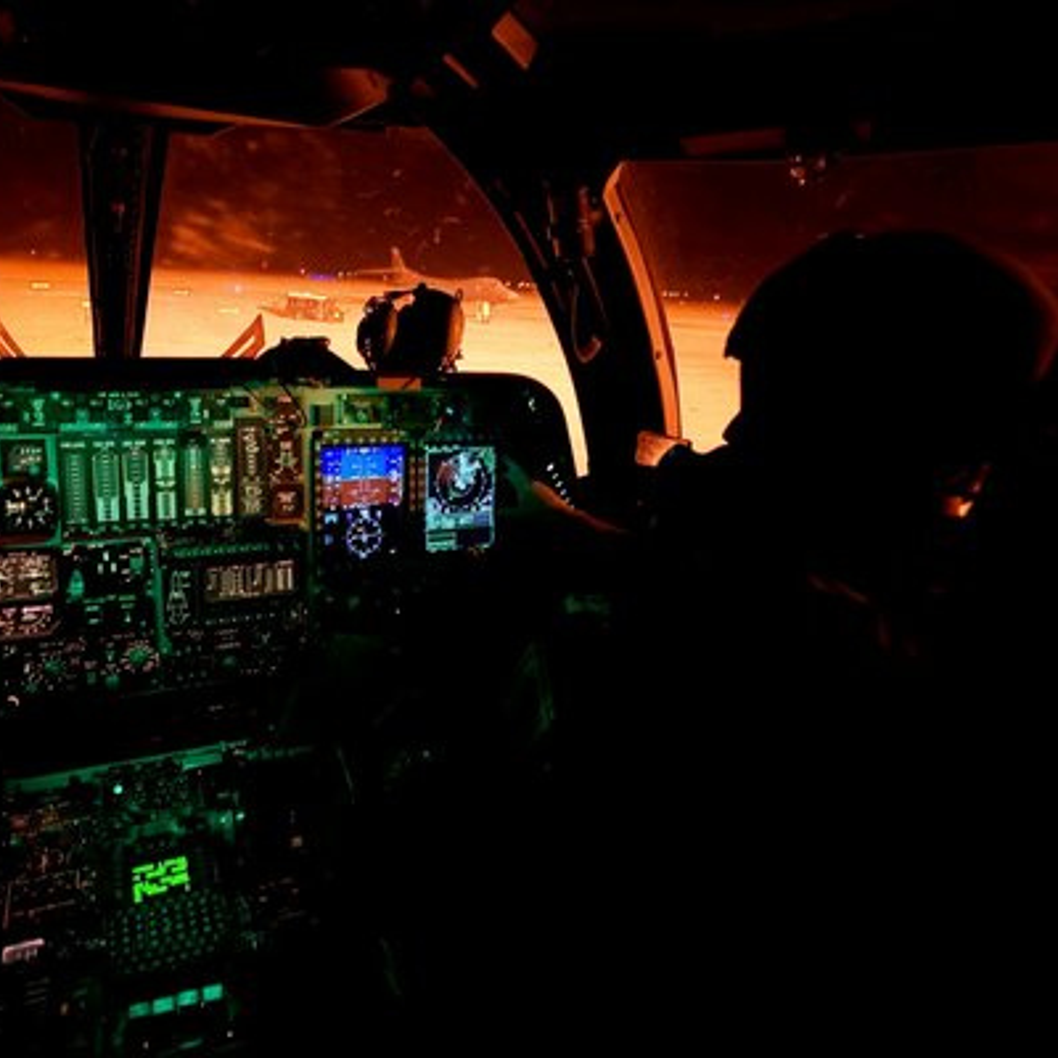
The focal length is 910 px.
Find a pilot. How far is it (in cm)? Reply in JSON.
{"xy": [813, 667], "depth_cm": 73.4}
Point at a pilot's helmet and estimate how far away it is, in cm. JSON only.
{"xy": [890, 353], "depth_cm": 77.1}
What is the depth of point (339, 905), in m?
1.398
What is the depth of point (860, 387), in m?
0.779
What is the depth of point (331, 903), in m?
1.400
